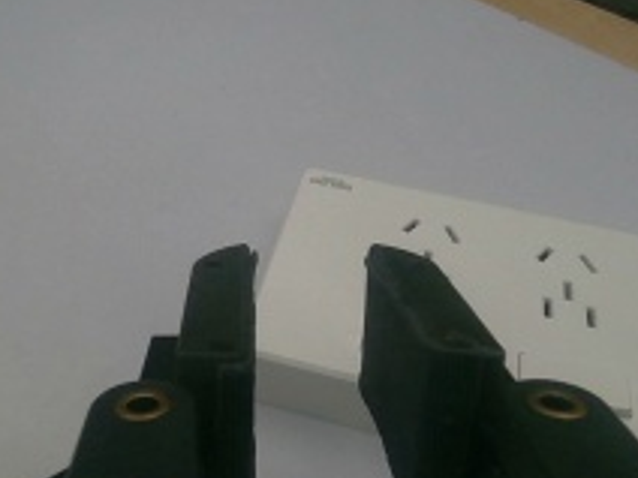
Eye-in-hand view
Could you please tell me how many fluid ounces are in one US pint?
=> 16 fluid ounces
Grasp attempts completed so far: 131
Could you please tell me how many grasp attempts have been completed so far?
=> So far, 131 grasp attempts have been completed.
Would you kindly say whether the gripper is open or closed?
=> Open
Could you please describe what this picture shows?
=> A dark two-fingered gripper is held open in front of a white object with slots on a plain, pale surface.
is the power strip located at (576, 317) more distant from the lens than the point at (31, 154)
True or false?
=> false
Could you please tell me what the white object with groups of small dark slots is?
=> A power outlet unit
